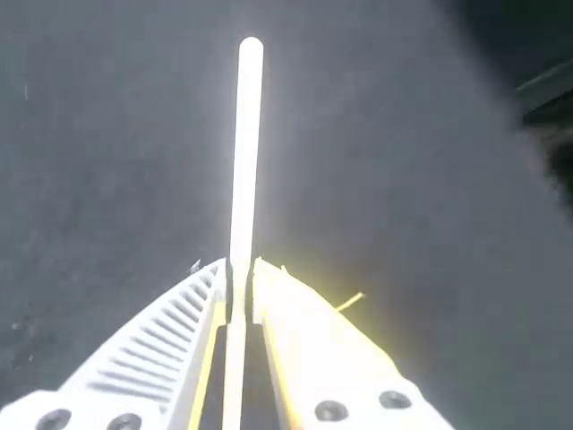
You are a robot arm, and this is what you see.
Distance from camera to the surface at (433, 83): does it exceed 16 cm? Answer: Yep.
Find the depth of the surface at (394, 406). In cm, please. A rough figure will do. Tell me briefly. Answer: The surface at (394, 406) appears at a camera distance of 8 cm.
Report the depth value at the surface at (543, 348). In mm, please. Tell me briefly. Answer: Measured from the camera, the surface at (543, 348) is 307 mm away.
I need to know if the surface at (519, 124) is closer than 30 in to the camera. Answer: Yep.
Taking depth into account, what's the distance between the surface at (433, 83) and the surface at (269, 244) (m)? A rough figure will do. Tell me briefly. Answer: The surface at (269, 244) lies at a distance from the surface at (433, 83) of about 0.16 m.
